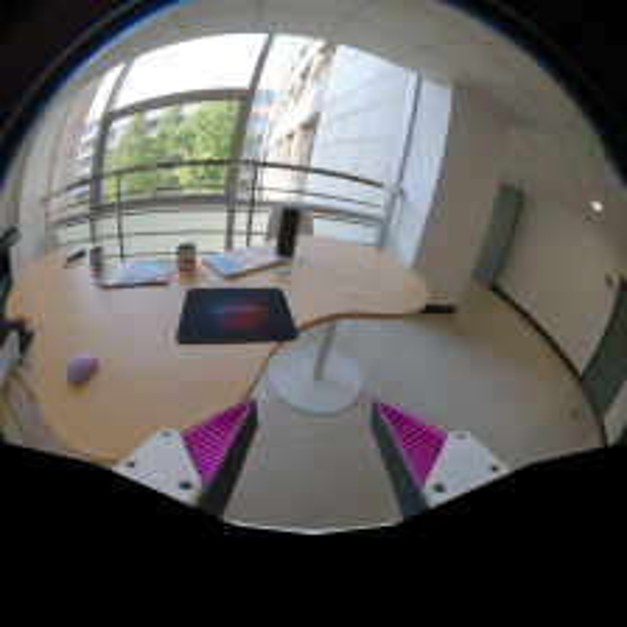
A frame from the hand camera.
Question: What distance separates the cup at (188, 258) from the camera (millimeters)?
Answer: 754

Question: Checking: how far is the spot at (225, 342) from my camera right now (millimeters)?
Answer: 534

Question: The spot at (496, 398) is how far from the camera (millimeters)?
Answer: 1516

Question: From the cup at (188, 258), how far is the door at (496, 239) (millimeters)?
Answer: 5003

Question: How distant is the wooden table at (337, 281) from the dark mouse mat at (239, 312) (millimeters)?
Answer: 417

